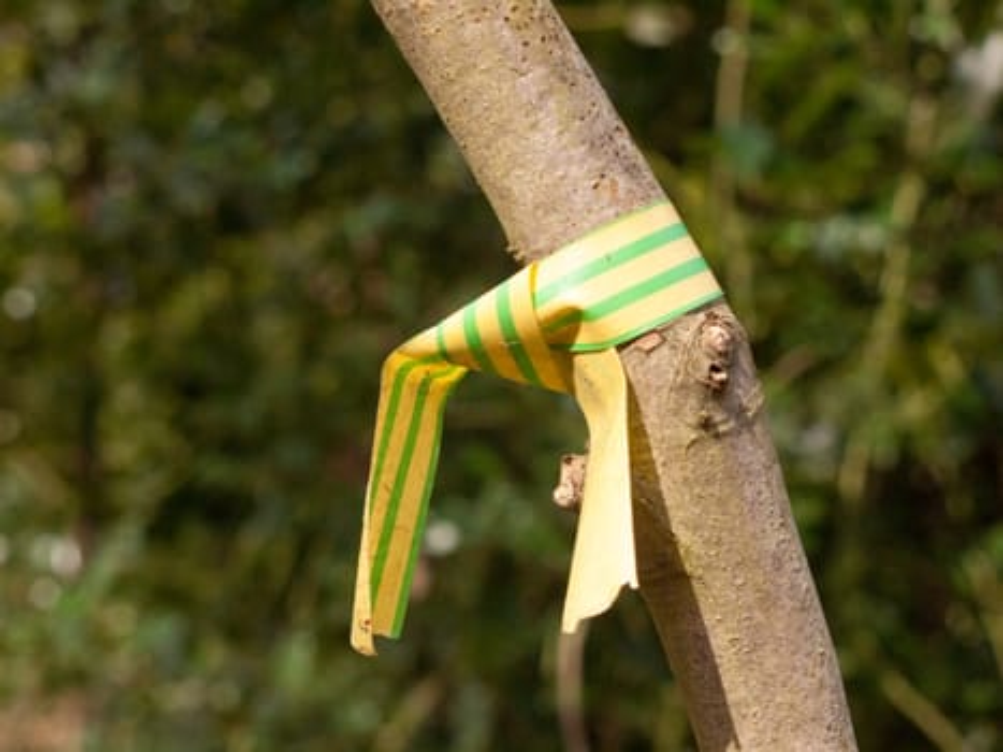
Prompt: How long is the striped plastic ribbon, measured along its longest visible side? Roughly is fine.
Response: 14 centimeters

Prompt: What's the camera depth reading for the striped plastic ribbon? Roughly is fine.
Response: 69 centimeters

